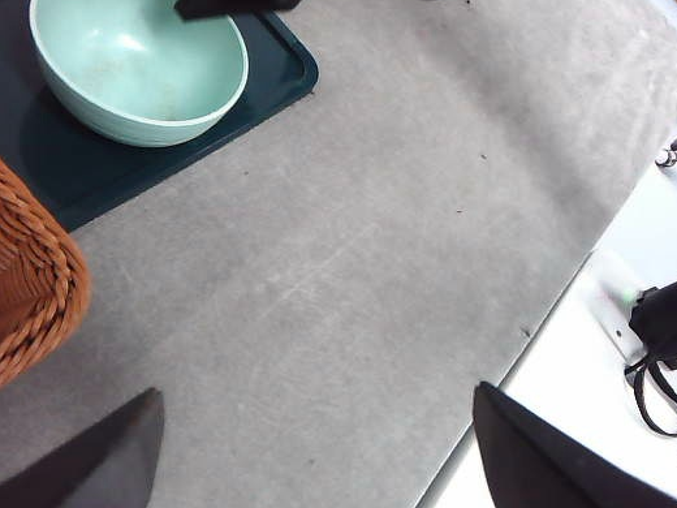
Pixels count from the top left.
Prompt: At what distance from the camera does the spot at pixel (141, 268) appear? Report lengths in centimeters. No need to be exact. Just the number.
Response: 34

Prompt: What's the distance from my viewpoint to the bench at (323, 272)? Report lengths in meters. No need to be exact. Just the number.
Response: 0.40

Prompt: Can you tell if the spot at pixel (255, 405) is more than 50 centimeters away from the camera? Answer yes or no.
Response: no

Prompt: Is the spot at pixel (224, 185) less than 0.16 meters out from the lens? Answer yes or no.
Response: no

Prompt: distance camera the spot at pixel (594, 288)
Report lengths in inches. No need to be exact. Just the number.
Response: 20

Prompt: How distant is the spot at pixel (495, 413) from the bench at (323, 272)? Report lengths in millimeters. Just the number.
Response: 291

